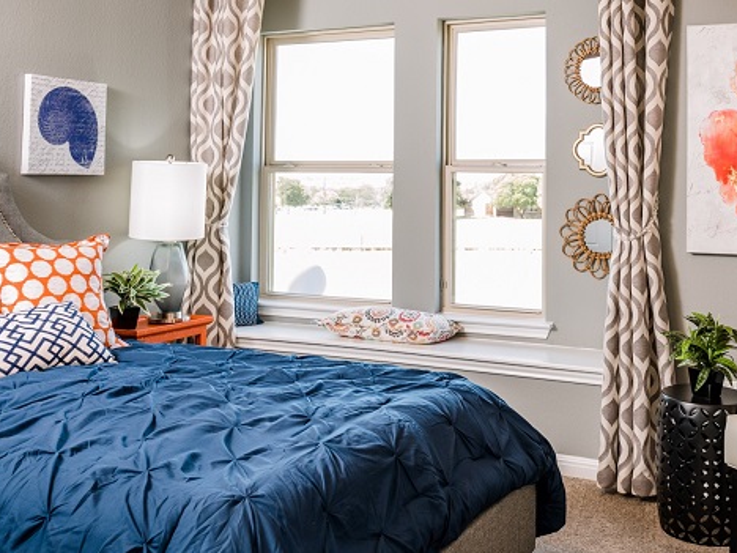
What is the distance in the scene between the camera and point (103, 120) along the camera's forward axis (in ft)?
13.7

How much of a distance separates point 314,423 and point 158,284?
7.24 feet

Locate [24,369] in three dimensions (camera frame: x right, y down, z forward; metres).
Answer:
(-1.03, 0.28, 2.76)

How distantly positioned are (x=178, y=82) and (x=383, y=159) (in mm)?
1109

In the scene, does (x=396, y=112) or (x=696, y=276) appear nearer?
(x=696, y=276)

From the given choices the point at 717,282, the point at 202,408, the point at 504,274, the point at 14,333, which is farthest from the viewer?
the point at 504,274

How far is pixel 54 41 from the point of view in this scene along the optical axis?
398 centimetres

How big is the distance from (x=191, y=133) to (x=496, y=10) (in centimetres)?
168

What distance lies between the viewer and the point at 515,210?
4268 mm

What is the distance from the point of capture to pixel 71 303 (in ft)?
10.2

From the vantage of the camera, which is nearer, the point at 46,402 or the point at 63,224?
the point at 46,402

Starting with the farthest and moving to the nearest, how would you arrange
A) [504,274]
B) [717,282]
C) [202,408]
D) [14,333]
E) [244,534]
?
[504,274]
[717,282]
[14,333]
[202,408]
[244,534]

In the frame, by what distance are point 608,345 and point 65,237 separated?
2434 mm

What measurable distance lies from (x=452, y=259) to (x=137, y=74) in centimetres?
176

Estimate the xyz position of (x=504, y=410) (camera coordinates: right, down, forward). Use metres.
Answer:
(0.42, 0.41, 2.72)

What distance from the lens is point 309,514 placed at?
184cm

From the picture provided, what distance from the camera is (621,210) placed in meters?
3.58

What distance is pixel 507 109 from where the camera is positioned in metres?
4.26

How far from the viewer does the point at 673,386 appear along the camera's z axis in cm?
331

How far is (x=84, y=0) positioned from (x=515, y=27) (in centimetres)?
197

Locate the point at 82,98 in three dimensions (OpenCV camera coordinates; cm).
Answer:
(-126, -79, 407)

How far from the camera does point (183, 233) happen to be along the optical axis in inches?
161

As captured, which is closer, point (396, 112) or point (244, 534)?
point (244, 534)
